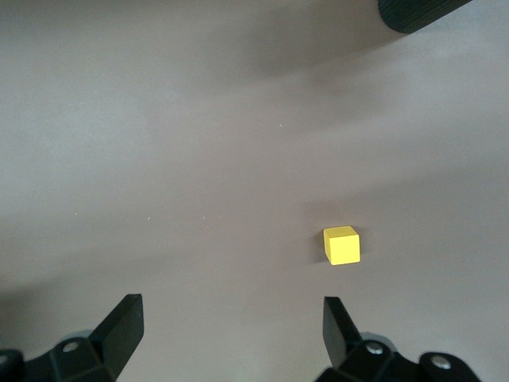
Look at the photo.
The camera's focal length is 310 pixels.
### Is the yellow block at pixel <342, 242> positioned less than 30 in from the arm's fingertips? (Y/N)
Y.

